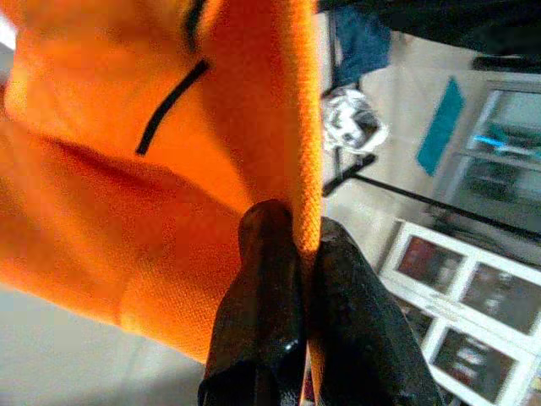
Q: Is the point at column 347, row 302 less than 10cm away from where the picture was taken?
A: yep
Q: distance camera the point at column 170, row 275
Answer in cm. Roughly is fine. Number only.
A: 12
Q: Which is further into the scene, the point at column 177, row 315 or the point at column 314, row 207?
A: point at column 177, row 315
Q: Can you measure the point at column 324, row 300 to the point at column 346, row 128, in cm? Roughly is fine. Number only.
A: 112
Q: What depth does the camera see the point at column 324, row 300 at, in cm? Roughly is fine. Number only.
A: 6
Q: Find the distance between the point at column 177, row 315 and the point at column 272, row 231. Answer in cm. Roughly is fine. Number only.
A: 6
